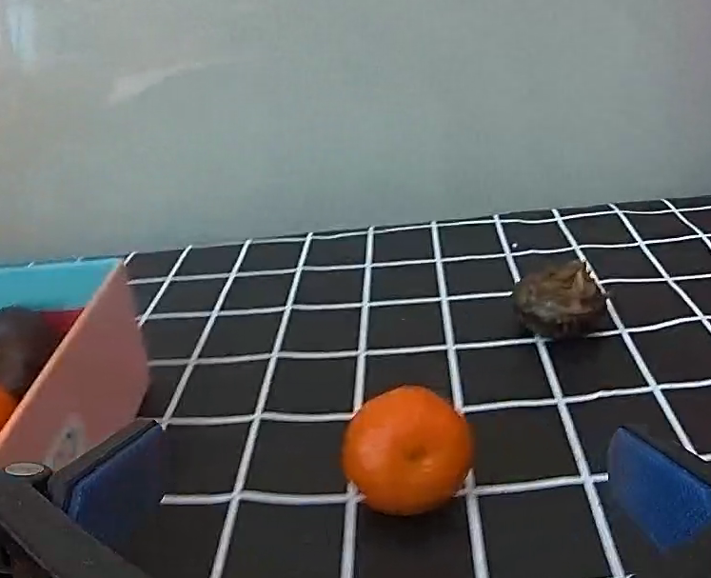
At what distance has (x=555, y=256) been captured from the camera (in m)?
0.39

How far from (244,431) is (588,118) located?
326mm

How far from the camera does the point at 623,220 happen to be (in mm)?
418

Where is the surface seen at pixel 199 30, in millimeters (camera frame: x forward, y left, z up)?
(446, 106, 171)

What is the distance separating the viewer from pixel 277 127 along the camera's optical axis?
47.0cm

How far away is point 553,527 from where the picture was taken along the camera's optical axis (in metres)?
0.21

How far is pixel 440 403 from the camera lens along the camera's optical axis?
219 millimetres

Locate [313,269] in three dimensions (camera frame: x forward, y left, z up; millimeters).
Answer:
(407, 24, 11)

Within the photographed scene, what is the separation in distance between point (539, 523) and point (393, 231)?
0.853 feet

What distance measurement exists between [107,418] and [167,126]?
0.900ft

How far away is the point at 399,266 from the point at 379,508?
7.88 inches

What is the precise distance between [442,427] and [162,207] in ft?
1.12

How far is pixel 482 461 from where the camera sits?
24.1cm

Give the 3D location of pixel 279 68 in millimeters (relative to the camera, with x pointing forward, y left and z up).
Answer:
(454, 51, 145)

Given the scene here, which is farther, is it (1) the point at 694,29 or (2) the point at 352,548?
(1) the point at 694,29

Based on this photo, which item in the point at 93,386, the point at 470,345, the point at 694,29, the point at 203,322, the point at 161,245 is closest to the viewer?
the point at 93,386

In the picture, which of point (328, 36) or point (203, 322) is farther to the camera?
point (328, 36)

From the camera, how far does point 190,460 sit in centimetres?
25.7

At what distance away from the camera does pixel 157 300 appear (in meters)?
0.39

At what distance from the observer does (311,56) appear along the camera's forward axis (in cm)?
45.1

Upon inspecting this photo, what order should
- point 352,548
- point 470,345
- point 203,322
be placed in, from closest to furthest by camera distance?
point 352,548
point 470,345
point 203,322

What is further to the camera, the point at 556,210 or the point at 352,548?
the point at 556,210

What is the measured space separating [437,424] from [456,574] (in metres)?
0.05
